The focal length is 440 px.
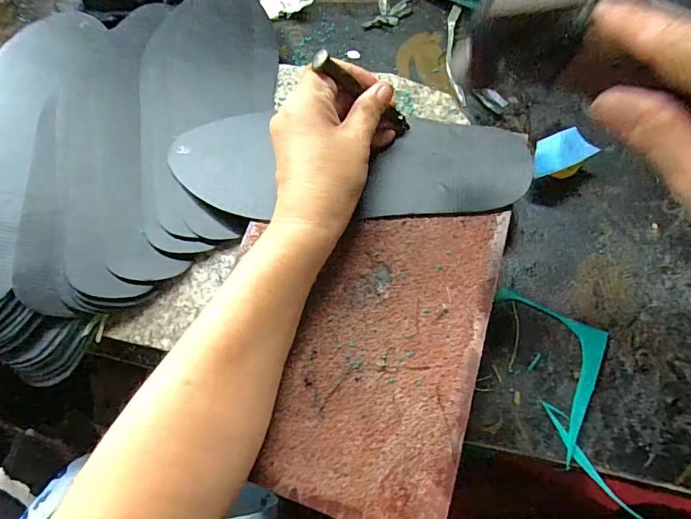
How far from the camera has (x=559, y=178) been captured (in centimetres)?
35.4

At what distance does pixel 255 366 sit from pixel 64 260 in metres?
0.189

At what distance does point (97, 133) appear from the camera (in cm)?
35.8

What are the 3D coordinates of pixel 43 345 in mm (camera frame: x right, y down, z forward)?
(-218, 62, 320)

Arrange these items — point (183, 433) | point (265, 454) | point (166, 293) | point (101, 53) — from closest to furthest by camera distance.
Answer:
1. point (183, 433)
2. point (265, 454)
3. point (166, 293)
4. point (101, 53)

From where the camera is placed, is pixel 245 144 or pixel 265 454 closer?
pixel 265 454

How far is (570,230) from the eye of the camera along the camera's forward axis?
338 mm

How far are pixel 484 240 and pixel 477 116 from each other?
5.67 inches

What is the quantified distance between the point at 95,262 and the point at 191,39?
22.7 cm

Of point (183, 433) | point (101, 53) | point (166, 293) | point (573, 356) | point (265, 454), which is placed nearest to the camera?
point (183, 433)

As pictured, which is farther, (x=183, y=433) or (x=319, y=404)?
(x=319, y=404)

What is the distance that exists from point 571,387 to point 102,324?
0.336 m

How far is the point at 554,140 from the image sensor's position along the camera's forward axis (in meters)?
0.335

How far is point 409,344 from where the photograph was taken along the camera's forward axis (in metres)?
0.283

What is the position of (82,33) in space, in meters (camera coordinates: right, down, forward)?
(-0.235, -0.202, 0.396)

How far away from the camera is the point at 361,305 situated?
0.297 metres

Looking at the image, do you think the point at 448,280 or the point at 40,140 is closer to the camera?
the point at 448,280

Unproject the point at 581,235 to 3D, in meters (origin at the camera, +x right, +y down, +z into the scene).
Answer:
(0.178, -0.018, 0.335)

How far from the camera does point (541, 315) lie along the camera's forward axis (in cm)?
31.7

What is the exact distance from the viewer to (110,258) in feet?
1.100

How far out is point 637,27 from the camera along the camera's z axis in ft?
0.607

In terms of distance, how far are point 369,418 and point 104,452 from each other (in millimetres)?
144

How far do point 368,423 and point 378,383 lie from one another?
0.025 meters
